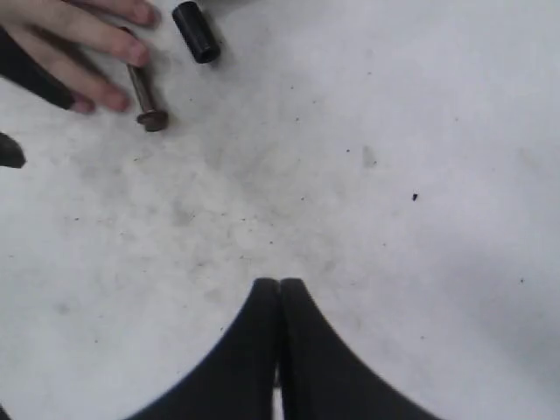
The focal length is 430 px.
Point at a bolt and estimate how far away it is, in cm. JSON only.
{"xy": [154, 118], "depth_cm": 28.5}
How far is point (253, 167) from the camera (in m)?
0.28
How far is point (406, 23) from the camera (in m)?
0.24
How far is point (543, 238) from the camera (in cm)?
22.7
